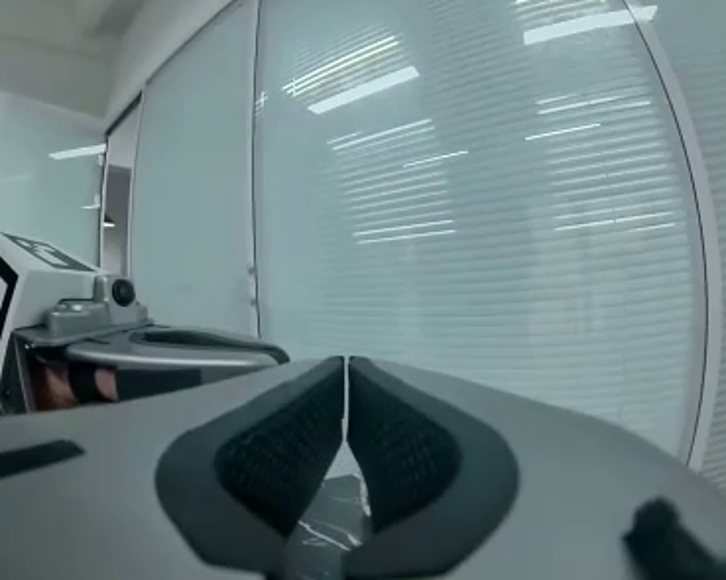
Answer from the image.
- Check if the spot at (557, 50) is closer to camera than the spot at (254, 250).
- yes
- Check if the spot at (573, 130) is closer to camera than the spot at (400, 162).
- yes
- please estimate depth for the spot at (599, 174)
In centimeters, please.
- around 45.3cm
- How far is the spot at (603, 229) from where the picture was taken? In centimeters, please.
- around 47.0cm
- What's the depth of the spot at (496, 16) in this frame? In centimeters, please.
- around 46.0cm
